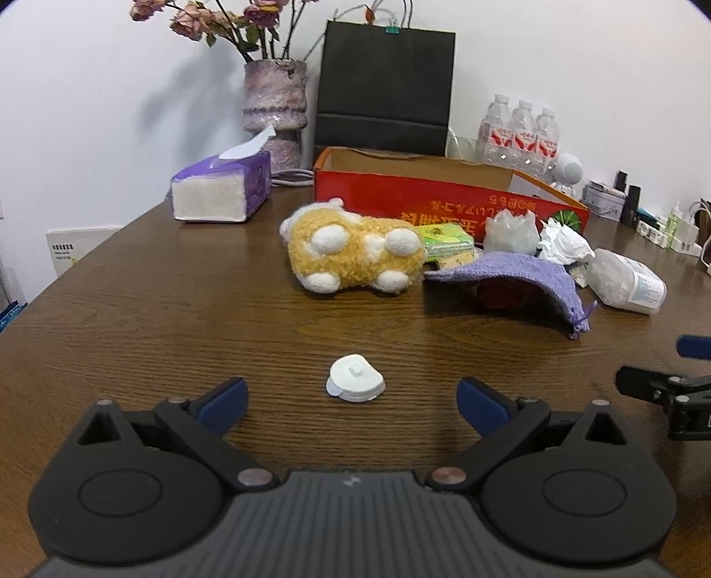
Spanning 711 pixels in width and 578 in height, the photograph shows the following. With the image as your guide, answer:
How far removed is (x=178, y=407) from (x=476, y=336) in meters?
0.194

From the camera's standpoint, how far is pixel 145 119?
64.9 cm

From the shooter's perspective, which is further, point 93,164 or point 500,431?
point 93,164

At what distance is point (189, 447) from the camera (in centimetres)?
6.7

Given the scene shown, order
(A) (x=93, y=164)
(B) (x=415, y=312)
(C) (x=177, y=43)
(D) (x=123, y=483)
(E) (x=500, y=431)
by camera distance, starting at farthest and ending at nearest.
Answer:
(A) (x=93, y=164) → (C) (x=177, y=43) → (B) (x=415, y=312) → (E) (x=500, y=431) → (D) (x=123, y=483)

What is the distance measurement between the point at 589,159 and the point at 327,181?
79.4cm

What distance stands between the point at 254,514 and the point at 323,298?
0.207m

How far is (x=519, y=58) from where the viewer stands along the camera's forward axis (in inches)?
22.03

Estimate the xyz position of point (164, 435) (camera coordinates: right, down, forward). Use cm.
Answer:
(-5.4, 4.0, 7.8)

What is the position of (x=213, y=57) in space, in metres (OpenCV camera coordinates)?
(-0.330, -0.566, 0.582)

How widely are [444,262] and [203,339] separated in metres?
0.209

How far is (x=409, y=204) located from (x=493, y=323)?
0.503 ft

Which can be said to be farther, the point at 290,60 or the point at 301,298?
the point at 290,60

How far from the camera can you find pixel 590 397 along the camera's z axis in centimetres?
17.0

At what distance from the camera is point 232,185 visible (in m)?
0.354

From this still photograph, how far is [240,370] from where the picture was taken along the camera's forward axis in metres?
0.181

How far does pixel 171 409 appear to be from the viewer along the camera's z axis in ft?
0.273

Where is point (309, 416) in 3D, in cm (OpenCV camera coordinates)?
(-2.2, 5.9, 15.8)

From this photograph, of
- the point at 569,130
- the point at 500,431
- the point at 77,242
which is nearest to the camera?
the point at 500,431

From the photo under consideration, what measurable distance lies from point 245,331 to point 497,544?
0.644 feet

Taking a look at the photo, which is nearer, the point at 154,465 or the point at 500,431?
the point at 154,465

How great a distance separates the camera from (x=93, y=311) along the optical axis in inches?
8.38

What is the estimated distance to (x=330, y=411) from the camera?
162mm
